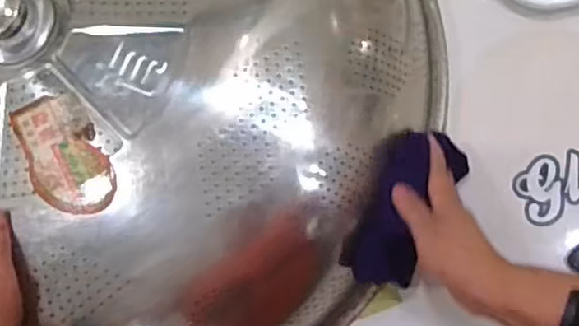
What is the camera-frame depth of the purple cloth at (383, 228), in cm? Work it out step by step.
Edges: (439, 131), (360, 282)
Physical span across the line of sight: about 15.1 cm
Apparent span = sqrt((439 - 360)^2 + (282 - 131)^2) = 170 px
Focal length: about 630 px
Depth = focal length * physical span / apparent span = 630 * 15.1 / 170 = 56.0 cm
